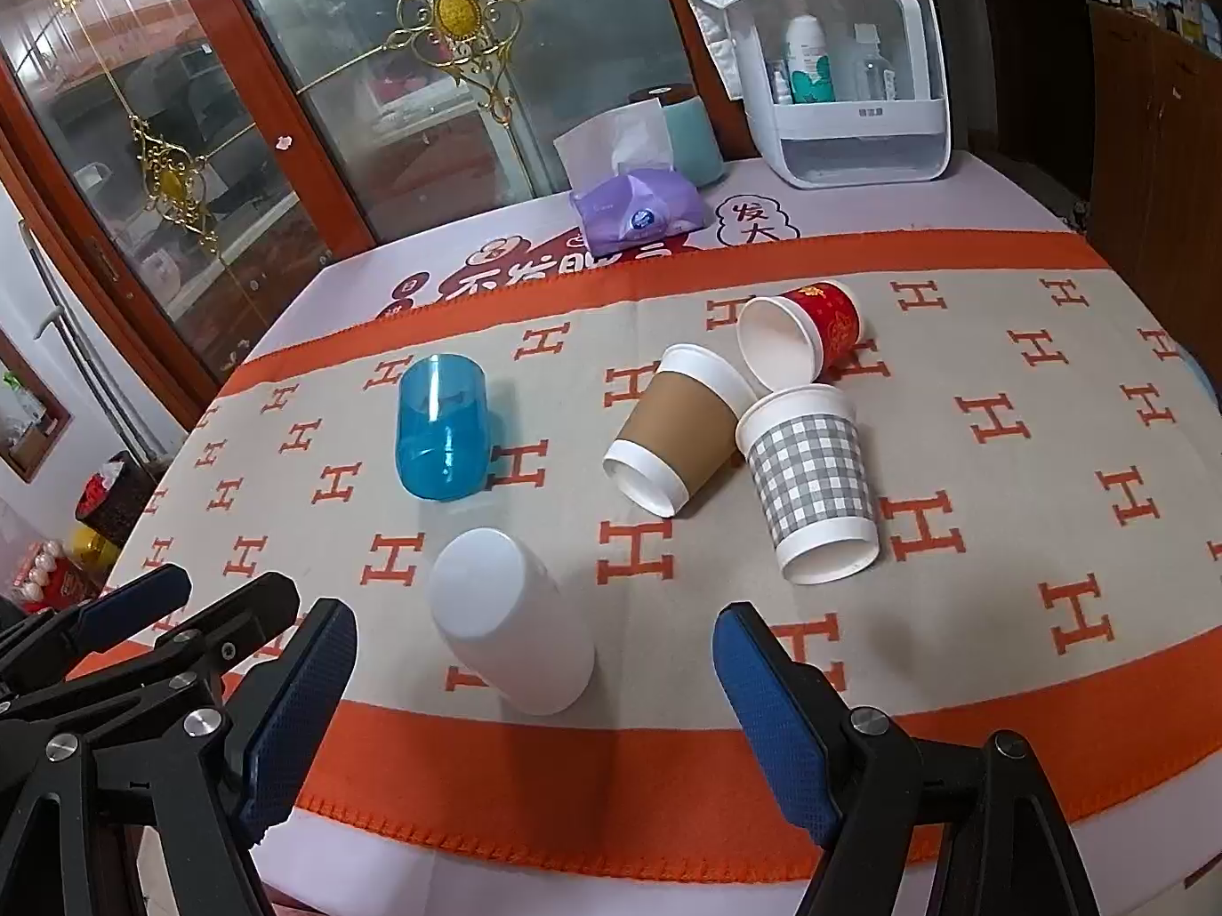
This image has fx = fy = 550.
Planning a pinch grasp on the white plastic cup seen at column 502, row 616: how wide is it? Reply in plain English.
Probably around 5.3 cm.
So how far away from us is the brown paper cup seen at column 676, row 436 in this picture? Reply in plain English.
Roughly 29.2 cm from the viewpoint.
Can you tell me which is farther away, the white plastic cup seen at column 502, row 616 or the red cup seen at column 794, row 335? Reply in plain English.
Farther: the red cup
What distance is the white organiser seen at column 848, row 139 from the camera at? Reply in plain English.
That's 46.7 cm.
